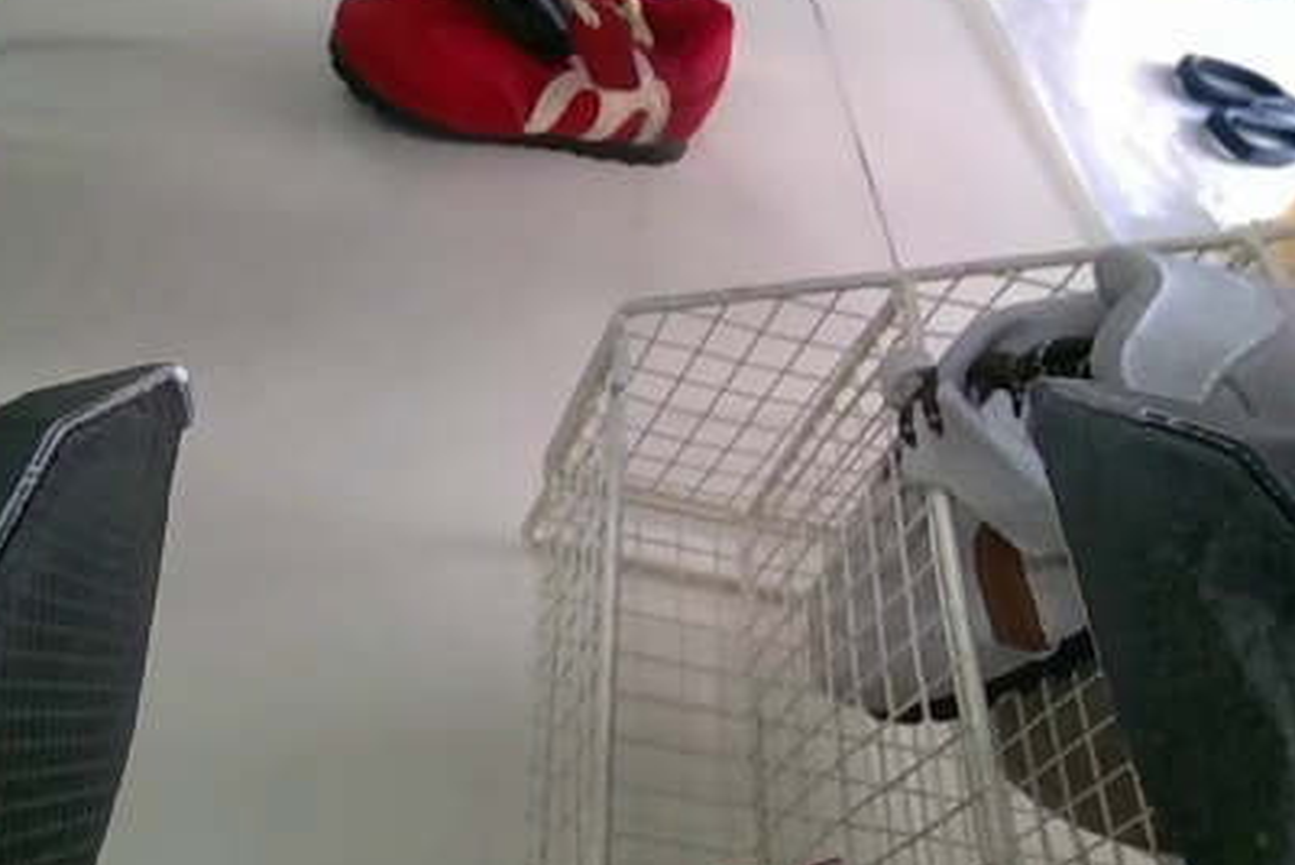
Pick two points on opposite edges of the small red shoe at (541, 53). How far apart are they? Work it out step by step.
Physical size ≈ 15.5 cm
Edges: (336, 26), (724, 77)
Apparent size = sqrt((724 - 336)^2 + (77 - 26)^2) = 391 px
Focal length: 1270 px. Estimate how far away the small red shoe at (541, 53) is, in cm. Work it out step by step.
Depth = focal length * physical size / apparent size = 1270 * 15.5 / 391 = 50.3 cm
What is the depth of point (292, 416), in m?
0.393
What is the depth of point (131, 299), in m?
0.406
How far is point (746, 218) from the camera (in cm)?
51.1
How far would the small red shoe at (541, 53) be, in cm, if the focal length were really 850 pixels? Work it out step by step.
Depth = focal length * physical size / apparent size = 850 * 15.5 / 391 = 33.7 cm
